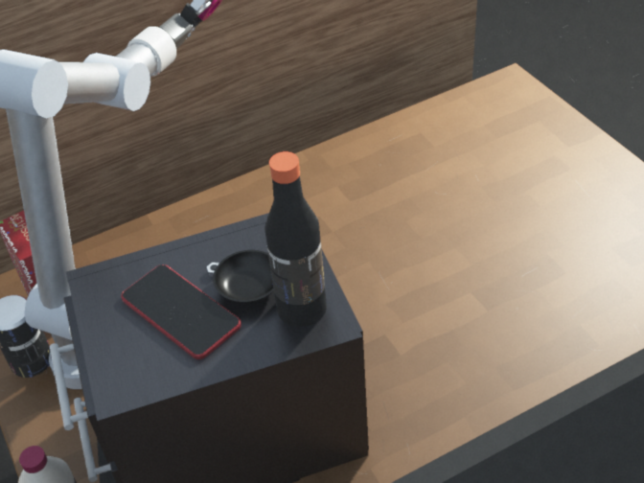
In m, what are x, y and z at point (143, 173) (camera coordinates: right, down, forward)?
(-0.341, -0.129, 1.759)

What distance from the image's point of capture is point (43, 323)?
127.9cm

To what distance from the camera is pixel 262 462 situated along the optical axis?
1185mm

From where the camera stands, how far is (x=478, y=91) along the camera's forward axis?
5.920 feet

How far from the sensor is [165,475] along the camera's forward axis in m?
1.132

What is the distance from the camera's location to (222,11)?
5.325 ft

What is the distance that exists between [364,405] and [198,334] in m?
0.240

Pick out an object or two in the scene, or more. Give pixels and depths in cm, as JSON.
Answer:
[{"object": "can", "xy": [18, 337], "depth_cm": 131.9}, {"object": "bowl", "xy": [244, 277], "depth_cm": 114.7}, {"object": "bottle", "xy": [294, 247], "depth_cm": 99.6}, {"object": "phone", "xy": [181, 311], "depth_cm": 110.9}]

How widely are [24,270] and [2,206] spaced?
1.156 ft

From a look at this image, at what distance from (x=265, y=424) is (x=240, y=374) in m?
0.111

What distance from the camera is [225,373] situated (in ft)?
3.449

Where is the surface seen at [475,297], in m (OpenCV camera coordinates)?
(0.237, 0.087, 1.445)

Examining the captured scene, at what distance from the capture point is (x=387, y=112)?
1988 mm

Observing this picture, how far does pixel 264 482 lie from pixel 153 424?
0.228 meters

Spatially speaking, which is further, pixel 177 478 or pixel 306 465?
pixel 306 465

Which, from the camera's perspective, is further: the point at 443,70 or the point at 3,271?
the point at 443,70

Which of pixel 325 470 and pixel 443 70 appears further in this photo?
pixel 443 70

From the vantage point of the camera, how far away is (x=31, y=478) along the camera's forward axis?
3.582 ft
